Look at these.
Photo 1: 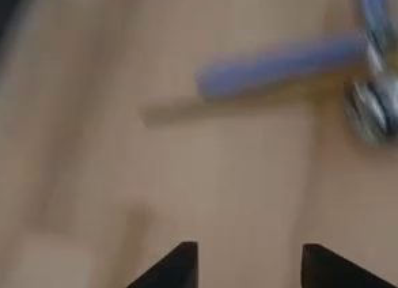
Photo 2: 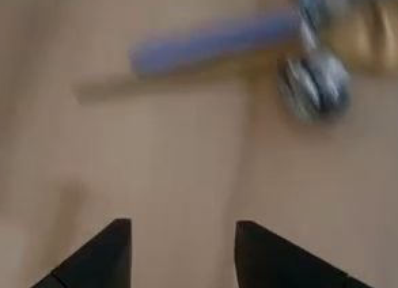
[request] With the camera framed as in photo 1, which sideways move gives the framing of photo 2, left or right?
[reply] right
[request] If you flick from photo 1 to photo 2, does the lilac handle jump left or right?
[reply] left
